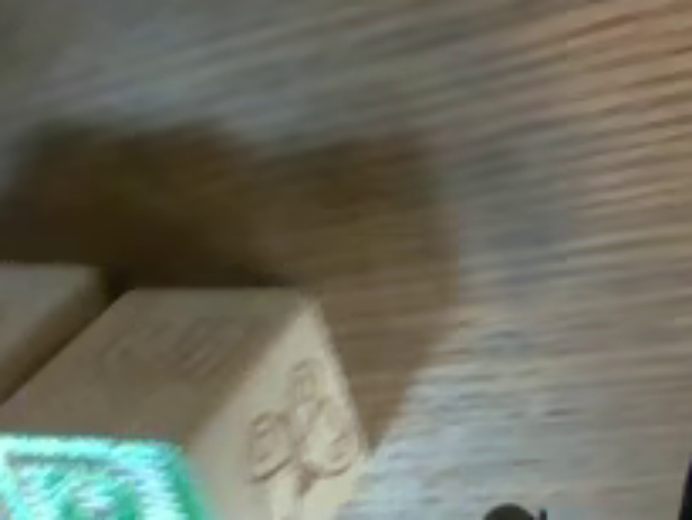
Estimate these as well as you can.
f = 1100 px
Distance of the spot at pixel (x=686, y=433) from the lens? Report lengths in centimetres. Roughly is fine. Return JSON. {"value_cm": 13}
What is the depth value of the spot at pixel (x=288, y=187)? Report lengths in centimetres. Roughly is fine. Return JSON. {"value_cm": 14}
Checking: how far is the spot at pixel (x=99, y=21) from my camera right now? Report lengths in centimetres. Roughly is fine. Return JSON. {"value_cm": 14}
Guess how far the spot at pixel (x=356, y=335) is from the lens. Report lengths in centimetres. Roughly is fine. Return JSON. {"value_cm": 15}
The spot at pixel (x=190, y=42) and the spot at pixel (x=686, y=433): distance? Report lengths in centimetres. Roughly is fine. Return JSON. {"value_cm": 8}
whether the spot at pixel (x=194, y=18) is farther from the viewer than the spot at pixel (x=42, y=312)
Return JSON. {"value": false}
